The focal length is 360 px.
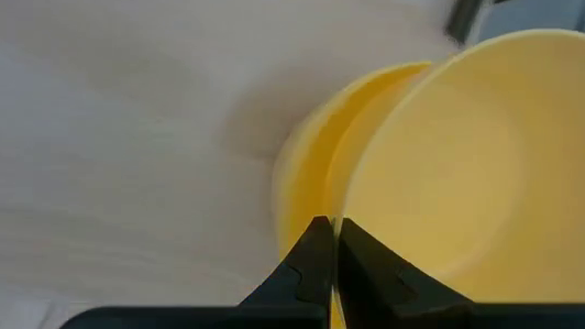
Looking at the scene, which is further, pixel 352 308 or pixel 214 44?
pixel 214 44

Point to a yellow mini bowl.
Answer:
(495,155)

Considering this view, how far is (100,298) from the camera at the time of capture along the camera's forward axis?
0.955ft

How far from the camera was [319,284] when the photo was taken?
0.065 meters

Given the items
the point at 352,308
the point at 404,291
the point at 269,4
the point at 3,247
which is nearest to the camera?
the point at 404,291

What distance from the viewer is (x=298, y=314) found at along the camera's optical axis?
35 mm

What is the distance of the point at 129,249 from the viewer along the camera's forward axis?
29.5cm

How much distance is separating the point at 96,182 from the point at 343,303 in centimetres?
25.2

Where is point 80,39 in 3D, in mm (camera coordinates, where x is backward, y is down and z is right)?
(-262, -92, -155)

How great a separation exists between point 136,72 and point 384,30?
237 millimetres

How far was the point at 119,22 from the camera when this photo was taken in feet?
0.886

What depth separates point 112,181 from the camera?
0.283 metres

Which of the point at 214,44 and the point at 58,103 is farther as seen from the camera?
the point at 214,44

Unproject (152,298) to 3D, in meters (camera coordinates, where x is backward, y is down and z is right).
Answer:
(-0.308, 0.116, -0.121)

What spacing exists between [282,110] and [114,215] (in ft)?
0.545

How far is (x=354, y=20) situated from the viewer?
1.135 ft

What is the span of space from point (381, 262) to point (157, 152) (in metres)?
0.256

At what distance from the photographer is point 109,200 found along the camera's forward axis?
284mm
